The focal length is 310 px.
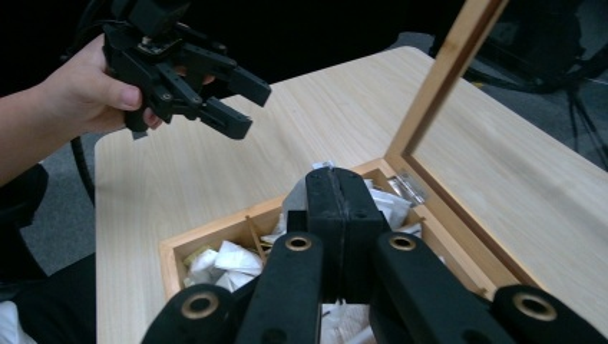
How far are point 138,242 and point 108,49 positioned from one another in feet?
0.70

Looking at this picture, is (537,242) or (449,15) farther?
(449,15)

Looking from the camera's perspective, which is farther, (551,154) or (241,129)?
(551,154)

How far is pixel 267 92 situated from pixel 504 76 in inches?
67.21

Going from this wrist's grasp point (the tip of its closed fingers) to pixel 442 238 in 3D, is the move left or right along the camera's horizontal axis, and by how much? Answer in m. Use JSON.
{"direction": "right", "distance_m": 0.107}

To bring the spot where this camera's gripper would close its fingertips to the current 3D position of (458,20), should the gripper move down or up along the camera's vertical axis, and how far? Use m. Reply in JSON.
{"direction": "up", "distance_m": 0.123}

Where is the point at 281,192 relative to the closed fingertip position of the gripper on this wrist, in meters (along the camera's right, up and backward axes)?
(-0.036, -0.020, -0.277)

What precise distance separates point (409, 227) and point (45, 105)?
33.3 centimetres

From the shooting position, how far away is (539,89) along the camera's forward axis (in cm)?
150.0

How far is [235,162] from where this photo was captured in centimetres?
43.0

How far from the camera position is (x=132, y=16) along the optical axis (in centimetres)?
22.9

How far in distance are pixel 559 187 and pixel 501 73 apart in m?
1.49

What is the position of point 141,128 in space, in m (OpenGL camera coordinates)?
(-0.167, 0.045, -0.320)

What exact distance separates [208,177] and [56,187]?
1.21 metres

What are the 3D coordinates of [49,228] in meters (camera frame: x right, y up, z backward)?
(-0.925, -0.208, -1.126)

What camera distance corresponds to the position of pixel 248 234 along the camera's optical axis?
294mm

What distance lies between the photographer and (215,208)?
0.38 metres

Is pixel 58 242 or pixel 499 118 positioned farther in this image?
pixel 58 242

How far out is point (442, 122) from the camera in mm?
465

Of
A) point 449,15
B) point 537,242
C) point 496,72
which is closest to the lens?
point 537,242

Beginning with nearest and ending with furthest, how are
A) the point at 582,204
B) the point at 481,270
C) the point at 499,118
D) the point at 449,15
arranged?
1. the point at 481,270
2. the point at 582,204
3. the point at 499,118
4. the point at 449,15

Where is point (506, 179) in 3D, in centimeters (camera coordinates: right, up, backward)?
(25.6, -1.0, -38.9)

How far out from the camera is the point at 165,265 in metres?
0.25

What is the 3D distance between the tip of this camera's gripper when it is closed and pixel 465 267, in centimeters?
18.7

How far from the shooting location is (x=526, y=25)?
1.40 meters

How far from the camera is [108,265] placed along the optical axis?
33.6 cm

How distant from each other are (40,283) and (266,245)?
31.5 cm
